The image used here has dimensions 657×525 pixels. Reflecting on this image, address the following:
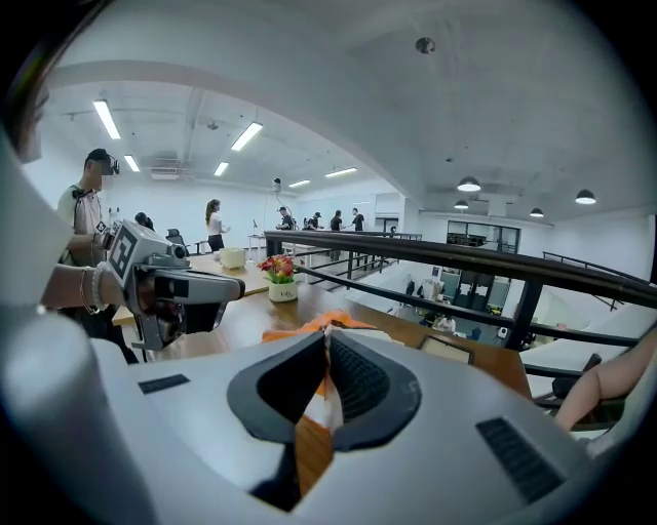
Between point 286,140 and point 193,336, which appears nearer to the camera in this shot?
point 193,336

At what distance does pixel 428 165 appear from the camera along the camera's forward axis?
3.531 m

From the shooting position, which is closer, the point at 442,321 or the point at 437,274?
the point at 442,321

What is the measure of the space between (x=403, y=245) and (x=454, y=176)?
17.289ft

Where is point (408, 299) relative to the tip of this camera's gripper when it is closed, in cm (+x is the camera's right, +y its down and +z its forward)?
(32.4, 11.5, 46.8)

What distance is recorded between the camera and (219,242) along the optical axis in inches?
100.02

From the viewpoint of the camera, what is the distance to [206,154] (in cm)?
374.0

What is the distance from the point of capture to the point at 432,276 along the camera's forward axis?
639.8 centimetres

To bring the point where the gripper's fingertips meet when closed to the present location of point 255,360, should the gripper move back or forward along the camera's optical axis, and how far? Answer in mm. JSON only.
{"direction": "back", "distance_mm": 45}

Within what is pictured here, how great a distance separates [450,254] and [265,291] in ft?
2.532

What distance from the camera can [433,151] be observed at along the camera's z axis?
9.540 ft

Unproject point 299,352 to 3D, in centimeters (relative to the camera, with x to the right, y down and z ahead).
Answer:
(-1.7, 5.3, 7.8)

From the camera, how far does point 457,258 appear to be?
40.9 cm

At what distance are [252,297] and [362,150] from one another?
8.231 ft

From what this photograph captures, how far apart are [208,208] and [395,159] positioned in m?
3.818

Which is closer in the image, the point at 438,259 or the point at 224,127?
the point at 438,259

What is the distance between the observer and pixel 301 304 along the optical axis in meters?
0.619

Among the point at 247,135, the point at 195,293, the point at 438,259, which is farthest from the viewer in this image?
the point at 247,135

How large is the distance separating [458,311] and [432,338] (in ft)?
0.600

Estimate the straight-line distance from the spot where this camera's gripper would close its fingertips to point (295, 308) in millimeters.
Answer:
513

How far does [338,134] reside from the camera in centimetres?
171.6

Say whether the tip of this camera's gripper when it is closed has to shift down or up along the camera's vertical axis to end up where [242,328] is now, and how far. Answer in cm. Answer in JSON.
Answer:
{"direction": "down", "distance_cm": 16.7}

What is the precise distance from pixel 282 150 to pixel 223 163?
182.1 centimetres

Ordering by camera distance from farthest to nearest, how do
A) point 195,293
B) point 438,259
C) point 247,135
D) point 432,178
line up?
point 432,178 → point 247,135 → point 438,259 → point 195,293

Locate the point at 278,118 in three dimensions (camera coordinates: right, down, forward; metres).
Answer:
(-1.151, -3.204, 2.753)

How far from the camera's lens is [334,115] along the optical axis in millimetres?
1532

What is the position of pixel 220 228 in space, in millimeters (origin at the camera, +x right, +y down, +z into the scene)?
(-2038, -563, 2542)
